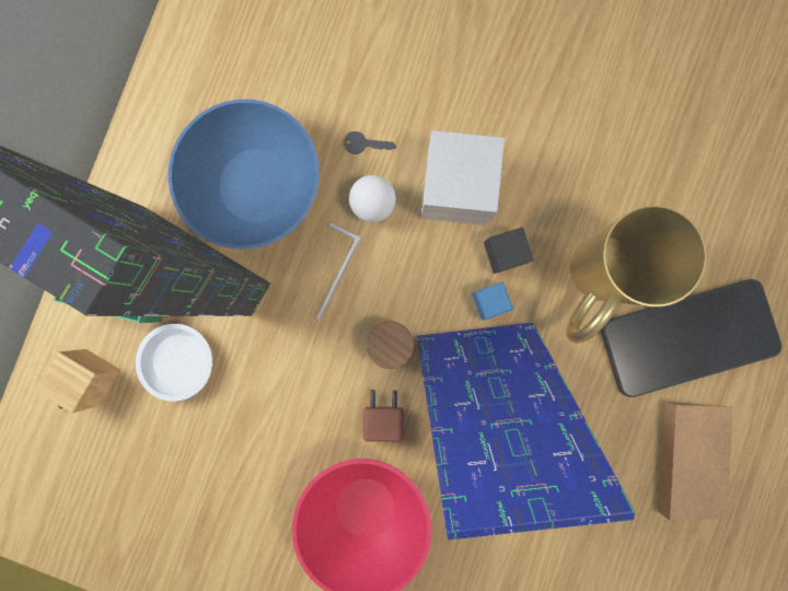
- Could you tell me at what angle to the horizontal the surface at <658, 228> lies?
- 86°
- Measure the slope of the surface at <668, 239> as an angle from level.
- 86°
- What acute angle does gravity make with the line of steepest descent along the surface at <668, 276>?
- 4°
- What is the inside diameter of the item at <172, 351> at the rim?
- 0.059 m
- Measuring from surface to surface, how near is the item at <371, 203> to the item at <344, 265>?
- 0.017 m
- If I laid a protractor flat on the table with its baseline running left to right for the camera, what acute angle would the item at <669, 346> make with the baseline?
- 16°
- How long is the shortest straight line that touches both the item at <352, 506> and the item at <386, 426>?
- 0.018 m
